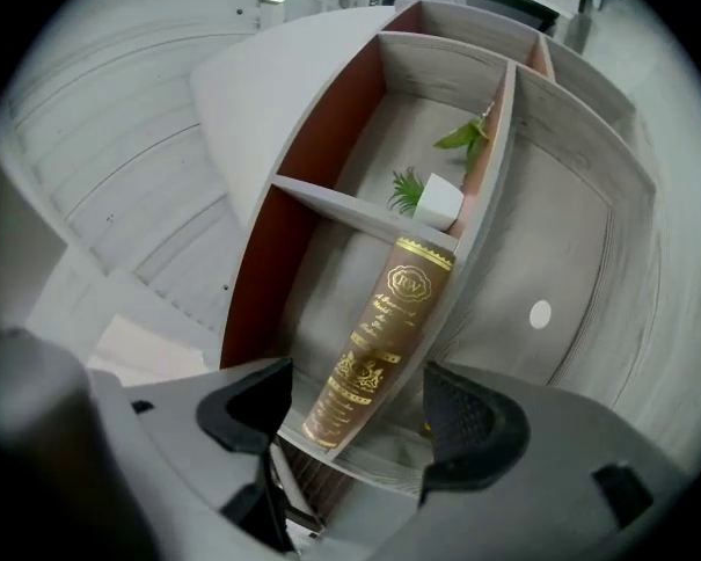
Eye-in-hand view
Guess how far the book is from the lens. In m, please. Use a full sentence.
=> The book lies at roughly 0.123 m from the camera.
